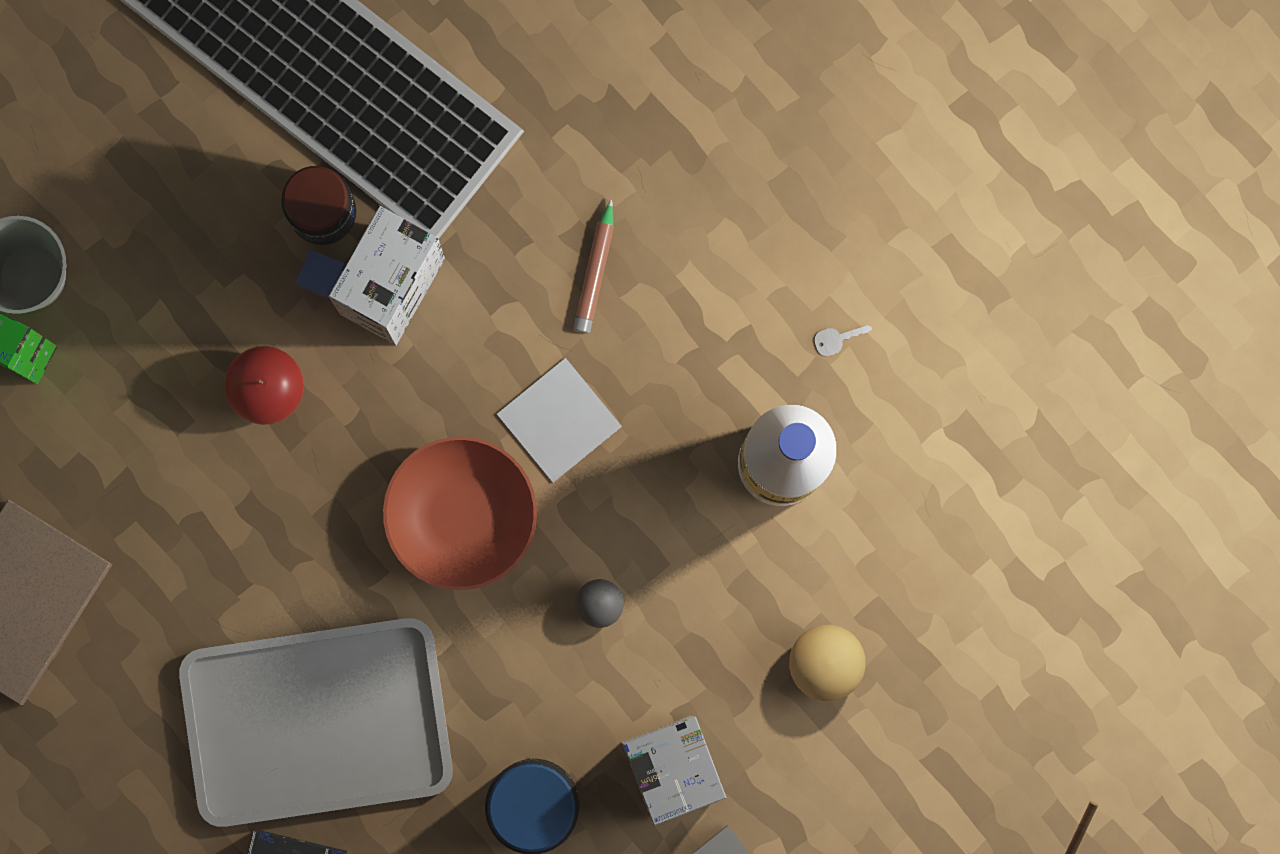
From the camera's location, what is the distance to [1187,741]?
11.722 ft

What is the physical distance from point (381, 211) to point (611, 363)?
27.9cm

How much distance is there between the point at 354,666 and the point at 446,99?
0.506 metres

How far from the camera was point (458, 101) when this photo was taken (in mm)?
3588

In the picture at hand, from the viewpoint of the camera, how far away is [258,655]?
3.566m

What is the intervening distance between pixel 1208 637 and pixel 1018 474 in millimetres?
220

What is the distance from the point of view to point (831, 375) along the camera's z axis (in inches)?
141.40

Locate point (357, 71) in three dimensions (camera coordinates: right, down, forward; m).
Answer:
(-0.250, -0.314, 3.588)

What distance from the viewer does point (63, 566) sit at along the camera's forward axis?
3.552 metres

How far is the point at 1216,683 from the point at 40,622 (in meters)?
1.033

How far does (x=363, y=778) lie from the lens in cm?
356.0

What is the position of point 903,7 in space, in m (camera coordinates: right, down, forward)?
(0.234, -0.373, 3.615)

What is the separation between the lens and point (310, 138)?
3.587 m

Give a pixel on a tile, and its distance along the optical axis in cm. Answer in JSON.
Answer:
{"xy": [559, 420], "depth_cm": 358.3}

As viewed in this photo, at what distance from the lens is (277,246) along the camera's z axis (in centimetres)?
359.4
